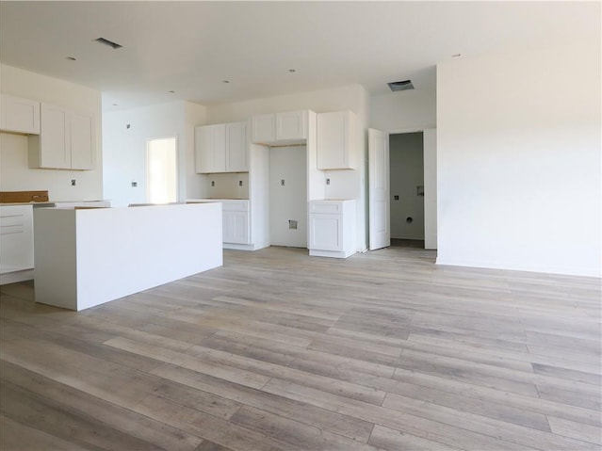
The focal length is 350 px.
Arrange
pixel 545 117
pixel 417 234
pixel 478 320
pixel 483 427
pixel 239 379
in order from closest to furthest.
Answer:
pixel 483 427, pixel 239 379, pixel 478 320, pixel 545 117, pixel 417 234

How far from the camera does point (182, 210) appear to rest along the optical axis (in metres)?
4.31

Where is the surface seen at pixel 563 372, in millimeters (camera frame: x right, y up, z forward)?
(1522, -851, 2016)

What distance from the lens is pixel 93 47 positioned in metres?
4.32

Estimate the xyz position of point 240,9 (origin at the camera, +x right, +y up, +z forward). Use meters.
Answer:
(-0.60, 2.16, 3.47)

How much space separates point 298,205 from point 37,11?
4.52 m

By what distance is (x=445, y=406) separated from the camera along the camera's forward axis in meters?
1.70

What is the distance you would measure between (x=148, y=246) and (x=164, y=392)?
2306 millimetres

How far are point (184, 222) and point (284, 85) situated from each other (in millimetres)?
3082

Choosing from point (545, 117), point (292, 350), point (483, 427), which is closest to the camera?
point (483, 427)

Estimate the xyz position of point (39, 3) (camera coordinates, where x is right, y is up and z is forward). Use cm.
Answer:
(-250, 212, 331)

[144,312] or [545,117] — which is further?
[545,117]

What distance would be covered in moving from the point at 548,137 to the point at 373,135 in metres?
2.69

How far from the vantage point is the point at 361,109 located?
6149mm

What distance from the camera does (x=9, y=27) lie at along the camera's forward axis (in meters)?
3.79

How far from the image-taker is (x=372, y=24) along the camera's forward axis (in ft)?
12.4

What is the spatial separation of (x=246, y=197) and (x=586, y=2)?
556 cm

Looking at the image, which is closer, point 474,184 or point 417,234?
point 474,184

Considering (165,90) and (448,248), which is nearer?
(448,248)

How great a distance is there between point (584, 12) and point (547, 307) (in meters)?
3.04

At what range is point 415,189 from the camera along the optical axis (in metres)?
7.83

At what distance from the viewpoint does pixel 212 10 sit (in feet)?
11.4

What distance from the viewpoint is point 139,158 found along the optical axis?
24.4 ft
